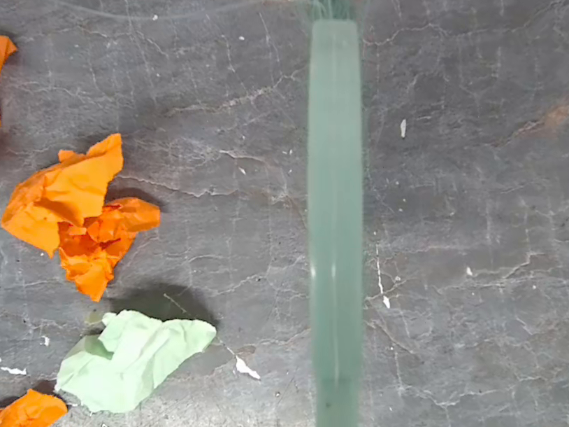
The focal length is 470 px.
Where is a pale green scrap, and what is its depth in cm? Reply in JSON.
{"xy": [119, 363], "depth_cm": 24.1}
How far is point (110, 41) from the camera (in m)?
0.250
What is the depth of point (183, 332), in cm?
24.4
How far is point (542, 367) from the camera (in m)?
0.262
